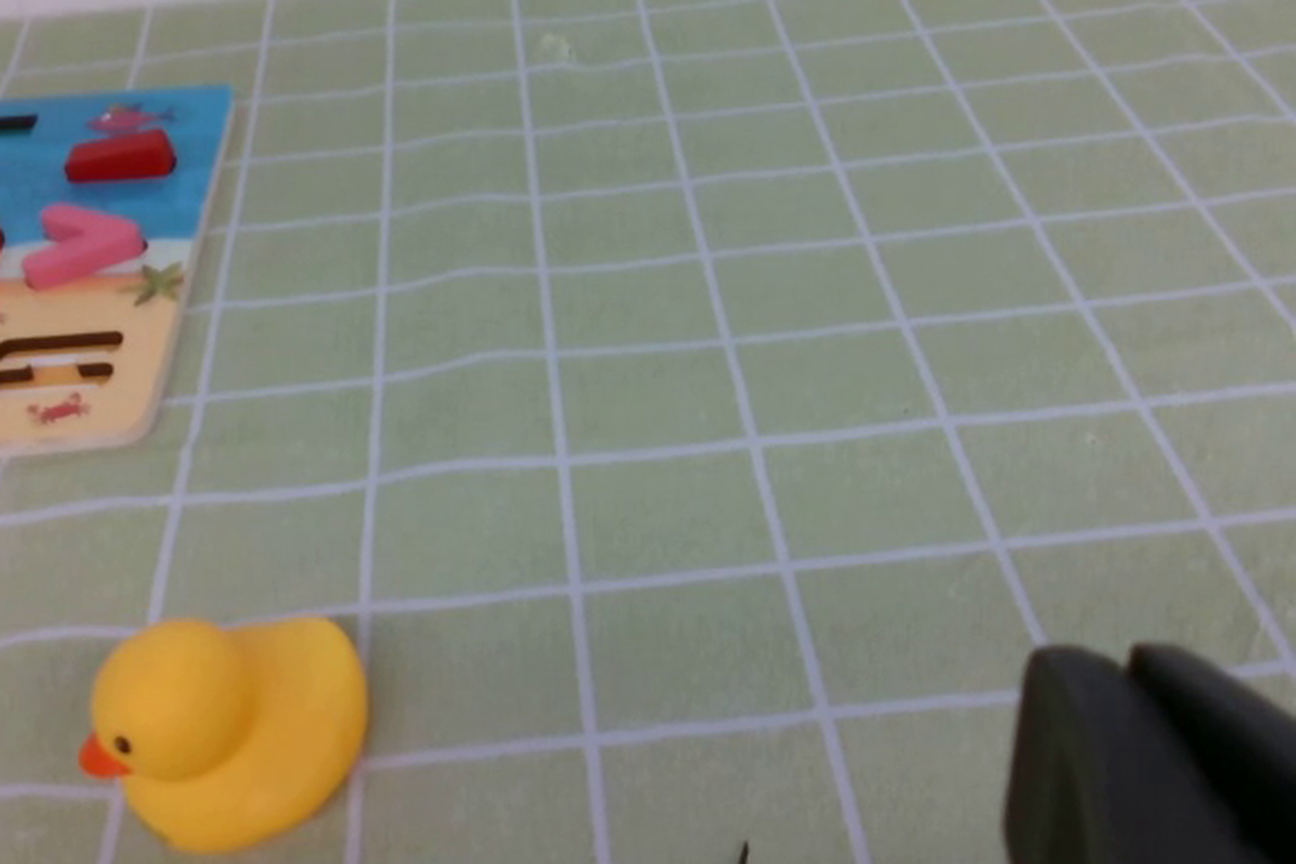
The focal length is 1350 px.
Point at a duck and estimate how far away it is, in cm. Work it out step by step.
Pixel: (224, 733)
Endpoints: (90, 735), (363, 735)
Size in the image = 363 - 90 = 273 px
Actual size ≈ 5.8 cm
Depth = focal length * actual size / size in the image = 1350 * 5.8 / 273 = 28.7 cm
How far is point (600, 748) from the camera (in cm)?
31.3
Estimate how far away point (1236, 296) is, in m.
0.413
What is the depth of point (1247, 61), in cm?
50.4
